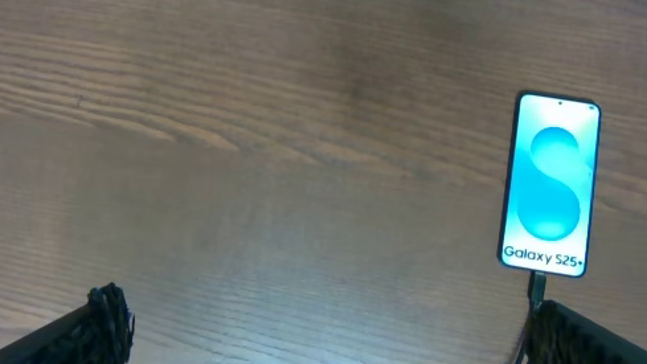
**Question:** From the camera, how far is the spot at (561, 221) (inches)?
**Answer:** roughly 14.6 in

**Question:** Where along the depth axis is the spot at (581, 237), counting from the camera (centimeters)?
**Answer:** roughly 36.9 cm

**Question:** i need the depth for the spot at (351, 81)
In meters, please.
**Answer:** roughly 0.398 m

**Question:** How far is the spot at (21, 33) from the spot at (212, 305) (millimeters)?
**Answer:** roughly 317 mm

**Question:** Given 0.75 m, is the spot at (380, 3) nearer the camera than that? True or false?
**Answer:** true

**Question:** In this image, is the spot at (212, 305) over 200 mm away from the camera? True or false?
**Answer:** true

